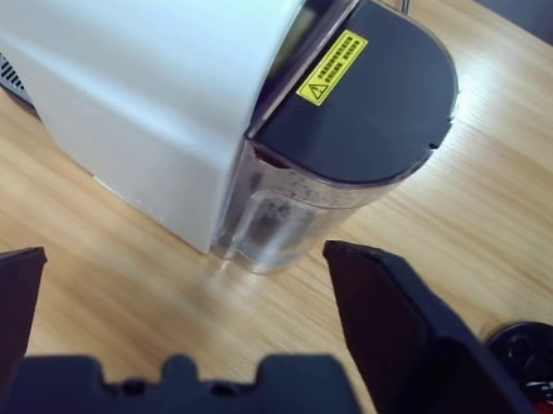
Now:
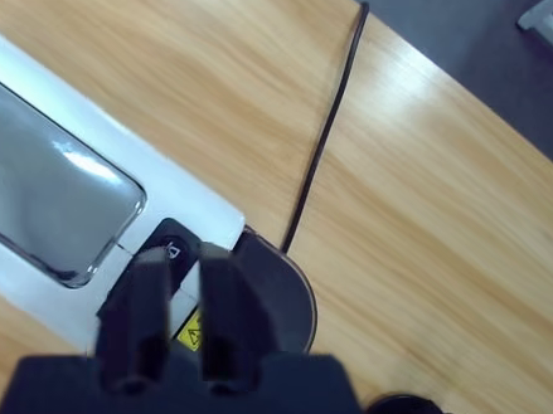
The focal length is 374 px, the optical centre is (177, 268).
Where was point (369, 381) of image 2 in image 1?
[486, 309]
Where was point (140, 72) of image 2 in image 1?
hidden
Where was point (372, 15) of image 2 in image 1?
out of view
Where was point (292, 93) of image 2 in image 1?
hidden
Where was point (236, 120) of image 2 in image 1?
hidden
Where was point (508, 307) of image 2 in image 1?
out of view
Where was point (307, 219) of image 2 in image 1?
hidden
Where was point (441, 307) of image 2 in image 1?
[550, 227]
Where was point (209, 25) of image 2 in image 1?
out of view
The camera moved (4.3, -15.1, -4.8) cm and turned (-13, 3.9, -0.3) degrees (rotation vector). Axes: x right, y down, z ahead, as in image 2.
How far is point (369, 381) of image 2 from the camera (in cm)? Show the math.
Match in image 1: (486, 309)
Lens distortion: small
With the camera's turn undone = (486, 309) rotated by (13, -3.9, 0.3) degrees = (446, 225)
Parallax in y = 225 - 381 = -156 px
Pixels from centre = 225 - 268 = -43 px
Depth = (focal length * move down - pixels from centre * move ahead) / parallax = (374 * (-15.1) - (-43) * (-4.8)) / (-156) = (-5647.4 - 206.4) / (-156) = -5853.8 / (-156) = 37.5 cm
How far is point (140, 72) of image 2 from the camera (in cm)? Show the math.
Match in image 1: hidden, so can't triangulate
Estimated depth ≈ 36.7 cm
